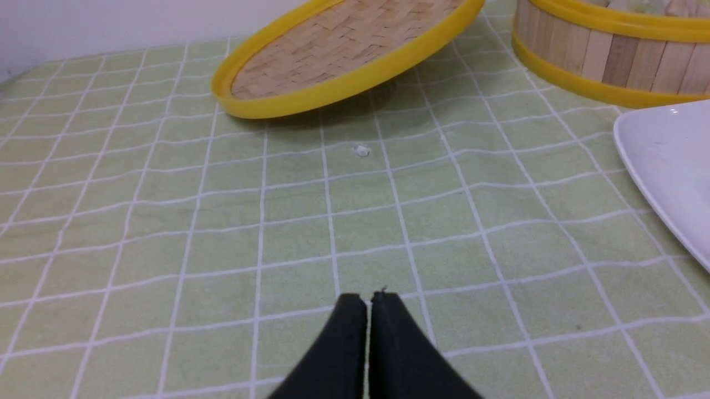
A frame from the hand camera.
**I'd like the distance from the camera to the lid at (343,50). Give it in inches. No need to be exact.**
The lid at (343,50) is at a depth of 19 in.

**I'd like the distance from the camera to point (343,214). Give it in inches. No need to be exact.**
Point (343,214) is at a depth of 13 in.

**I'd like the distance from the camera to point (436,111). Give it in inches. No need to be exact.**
Point (436,111) is at a depth of 17 in.

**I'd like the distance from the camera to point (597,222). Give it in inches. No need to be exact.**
Point (597,222) is at a depth of 12 in.

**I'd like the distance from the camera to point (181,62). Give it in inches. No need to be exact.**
Point (181,62) is at a depth of 21 in.

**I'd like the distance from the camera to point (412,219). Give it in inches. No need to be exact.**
Point (412,219) is at a depth of 13 in.

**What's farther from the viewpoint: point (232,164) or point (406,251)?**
For point (232,164) versus point (406,251), the deeper object is point (232,164).

